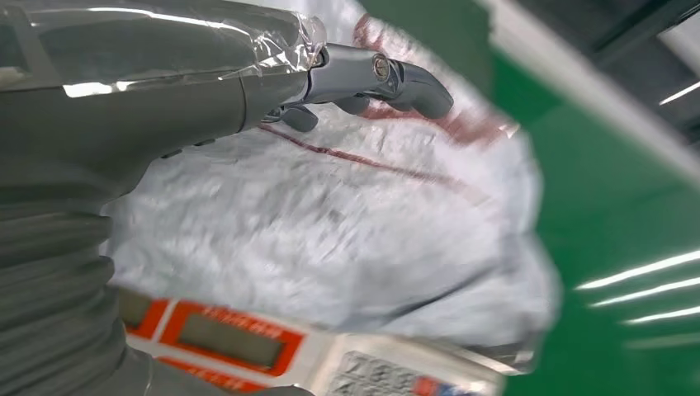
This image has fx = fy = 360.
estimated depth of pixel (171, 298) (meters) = 0.172
